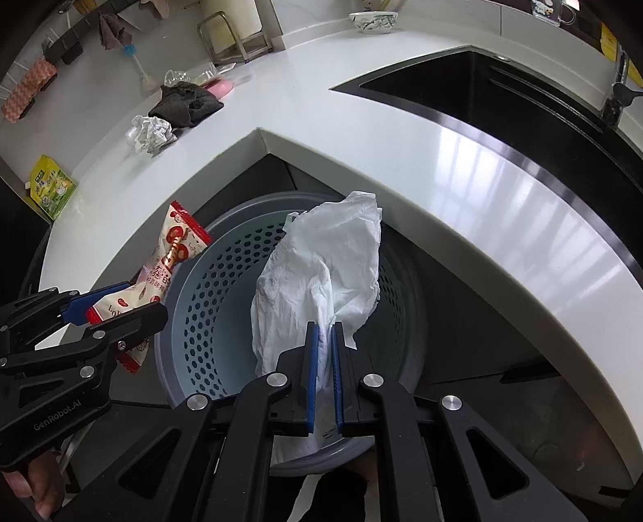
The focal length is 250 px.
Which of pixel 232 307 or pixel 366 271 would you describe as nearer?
pixel 366 271

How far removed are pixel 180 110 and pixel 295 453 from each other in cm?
37.8

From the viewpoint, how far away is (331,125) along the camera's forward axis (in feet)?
0.637

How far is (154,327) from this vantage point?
11.5 cm

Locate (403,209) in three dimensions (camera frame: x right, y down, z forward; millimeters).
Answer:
(50, -32, 146)

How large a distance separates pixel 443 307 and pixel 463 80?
460mm

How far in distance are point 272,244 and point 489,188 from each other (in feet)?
0.806

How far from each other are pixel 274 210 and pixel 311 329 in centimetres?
18.0

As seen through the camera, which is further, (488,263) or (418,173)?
(418,173)

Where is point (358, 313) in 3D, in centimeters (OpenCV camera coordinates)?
(1.8, 2.6, 12.2)

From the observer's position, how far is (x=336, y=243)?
0.140 meters

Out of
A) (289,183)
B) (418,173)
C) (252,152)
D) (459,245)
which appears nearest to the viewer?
(459,245)

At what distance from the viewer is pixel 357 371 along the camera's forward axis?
84mm

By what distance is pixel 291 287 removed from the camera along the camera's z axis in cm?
14.3

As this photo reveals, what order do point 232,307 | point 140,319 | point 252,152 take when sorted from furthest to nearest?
point 232,307, point 252,152, point 140,319

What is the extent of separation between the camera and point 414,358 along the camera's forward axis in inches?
6.12

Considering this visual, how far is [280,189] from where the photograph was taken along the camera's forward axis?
0.974 feet

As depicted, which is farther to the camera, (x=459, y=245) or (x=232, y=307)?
(x=232, y=307)

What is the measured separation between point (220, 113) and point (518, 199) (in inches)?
13.52

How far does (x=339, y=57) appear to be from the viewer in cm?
30.9

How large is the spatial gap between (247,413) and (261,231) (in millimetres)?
243

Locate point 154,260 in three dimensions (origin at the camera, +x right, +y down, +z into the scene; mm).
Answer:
(-111, -2, 139)

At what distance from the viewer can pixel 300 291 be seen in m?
0.139
